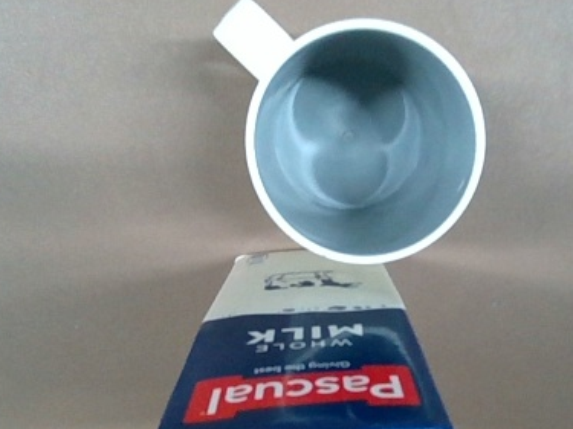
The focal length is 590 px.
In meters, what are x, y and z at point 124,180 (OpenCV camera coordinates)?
(-0.081, -0.016, 0.306)

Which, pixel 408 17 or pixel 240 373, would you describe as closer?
pixel 240 373

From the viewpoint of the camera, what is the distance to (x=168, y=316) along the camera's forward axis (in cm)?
31.7

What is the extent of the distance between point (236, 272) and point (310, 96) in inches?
3.57

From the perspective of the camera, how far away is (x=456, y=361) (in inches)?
12.33

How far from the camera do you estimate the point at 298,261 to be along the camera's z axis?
0.272 metres

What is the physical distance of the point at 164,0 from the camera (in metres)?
0.291

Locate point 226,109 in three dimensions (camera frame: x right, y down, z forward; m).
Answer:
(-0.028, -0.051, 0.298)

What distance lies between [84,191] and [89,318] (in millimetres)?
68

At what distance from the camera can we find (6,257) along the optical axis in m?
0.316

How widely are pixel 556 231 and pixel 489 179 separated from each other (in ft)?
0.150

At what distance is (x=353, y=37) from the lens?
21.1 centimetres

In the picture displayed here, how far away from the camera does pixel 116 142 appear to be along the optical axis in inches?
11.94

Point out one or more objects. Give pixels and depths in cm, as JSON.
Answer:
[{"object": "cup", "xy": [364, 133], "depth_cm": 29.3}, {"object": "milk", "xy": [306, 393], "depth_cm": 14.7}]

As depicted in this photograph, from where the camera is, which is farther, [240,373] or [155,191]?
[155,191]

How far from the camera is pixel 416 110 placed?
0.924 feet

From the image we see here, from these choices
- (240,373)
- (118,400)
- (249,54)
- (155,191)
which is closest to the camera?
(240,373)

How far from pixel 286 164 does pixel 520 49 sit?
0.125 metres
